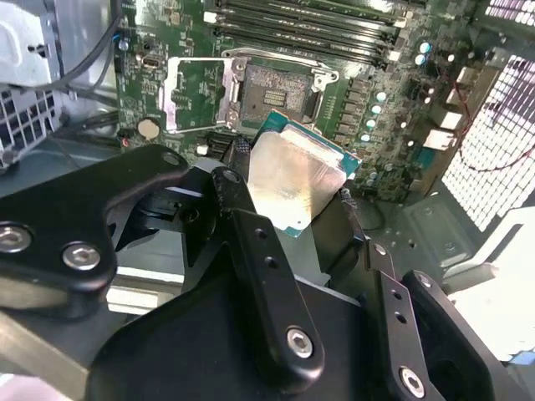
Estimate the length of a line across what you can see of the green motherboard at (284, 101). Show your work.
Physical size ~ 29.8 cm
Endpoints: (119, 101), (454, 101)
Size in pixels = 454 - 119 = 335 px
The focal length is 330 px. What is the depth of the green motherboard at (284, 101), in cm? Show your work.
Depth = focal length * physical size / size in pixels = 330 * 29.8 / 335 = 29.4 cm
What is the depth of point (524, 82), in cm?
22.6
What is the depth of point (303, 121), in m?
0.311
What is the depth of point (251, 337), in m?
0.065
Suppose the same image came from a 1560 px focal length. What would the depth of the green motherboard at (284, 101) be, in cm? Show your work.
Depth = focal length * physical size / size in pixels = 1560 * 29.8 / 335 = 138.8 cm
